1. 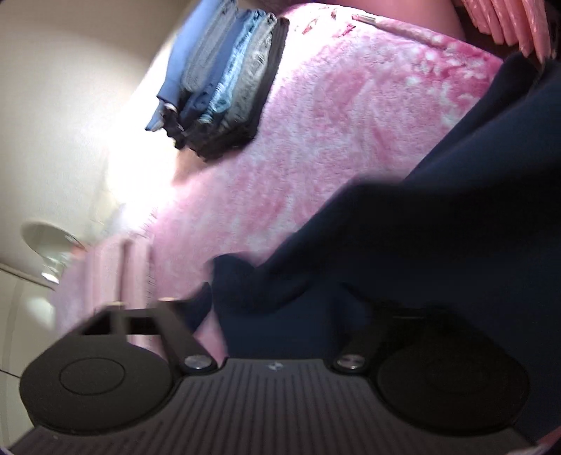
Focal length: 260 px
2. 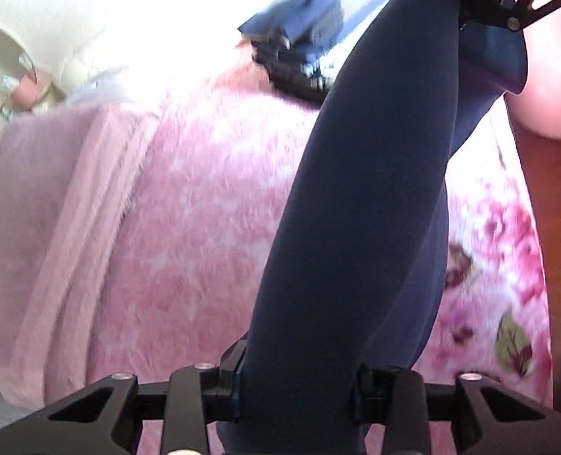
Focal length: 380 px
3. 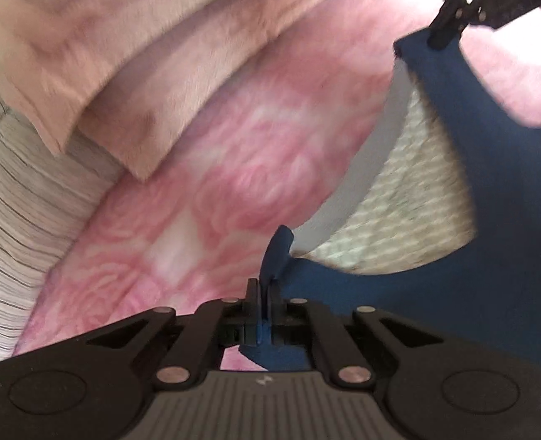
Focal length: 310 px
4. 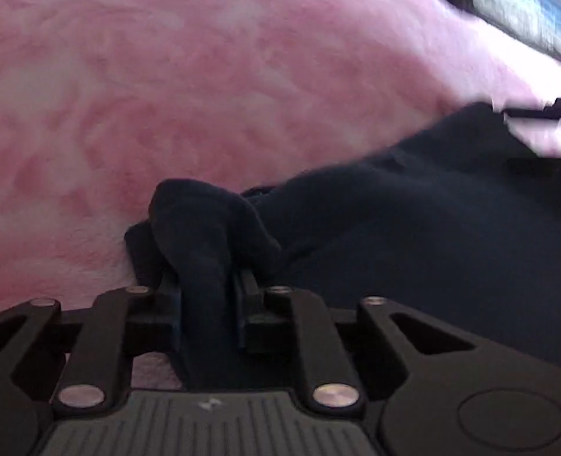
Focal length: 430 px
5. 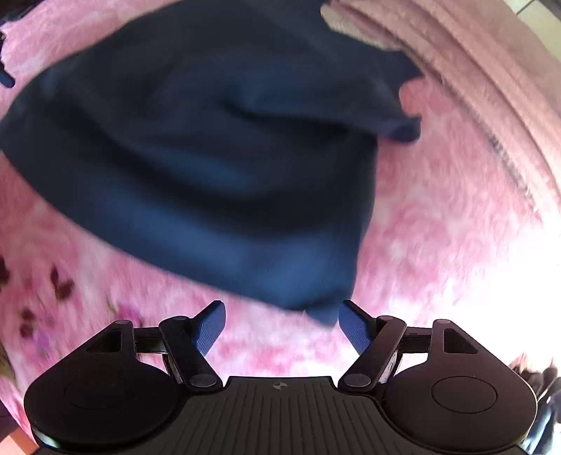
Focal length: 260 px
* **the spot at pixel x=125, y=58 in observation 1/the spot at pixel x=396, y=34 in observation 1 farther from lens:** The spot at pixel x=125, y=58 in observation 1.
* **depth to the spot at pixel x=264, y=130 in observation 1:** 0.421 m.
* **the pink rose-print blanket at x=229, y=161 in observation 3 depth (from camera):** 0.281 m.
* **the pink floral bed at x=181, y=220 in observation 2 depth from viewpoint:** 0.794 m.
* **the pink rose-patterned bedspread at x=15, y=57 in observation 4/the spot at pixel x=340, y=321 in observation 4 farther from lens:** The pink rose-patterned bedspread at x=15, y=57 in observation 4.
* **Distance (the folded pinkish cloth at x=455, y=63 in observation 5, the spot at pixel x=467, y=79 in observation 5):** 0.042 m.
